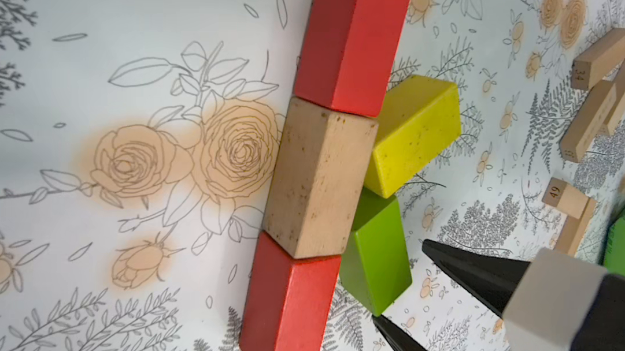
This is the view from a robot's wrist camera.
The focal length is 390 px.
How wide is the tan block at (320, 176) where the fingers would close on it? Tell me briefly. 3.9 cm wide.
Okay, and how long is the tan block at (320, 176)? Answer in a sentence. It comes to about 5.9 cm.
how far away is the red block at (353, 29) from the camera in this shot
Tell me briefly. 14.7 cm or so.
